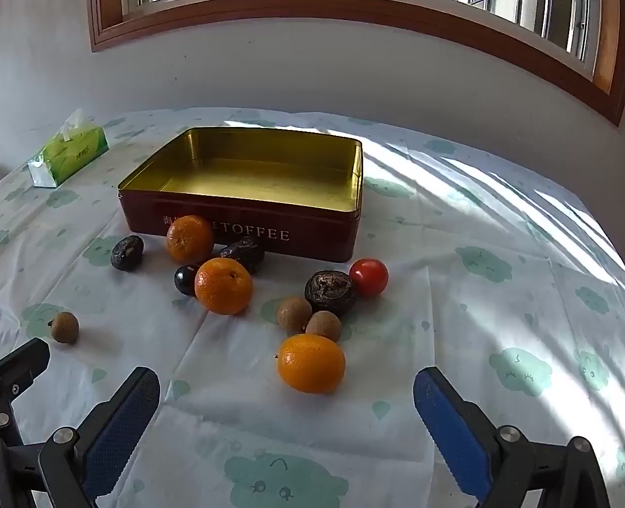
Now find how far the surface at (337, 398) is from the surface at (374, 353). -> roughly 4.3 cm
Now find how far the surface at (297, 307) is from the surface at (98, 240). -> roughly 23.3 cm
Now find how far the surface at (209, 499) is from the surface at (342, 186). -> roughly 34.1 cm
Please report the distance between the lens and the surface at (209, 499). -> roughly 11.8 cm
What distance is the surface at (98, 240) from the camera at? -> roughly 26.6 cm
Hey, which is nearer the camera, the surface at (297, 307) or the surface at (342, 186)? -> the surface at (297, 307)
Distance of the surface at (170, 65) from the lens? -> roughly 66.3 cm
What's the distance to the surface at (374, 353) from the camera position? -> roughly 19.9 cm
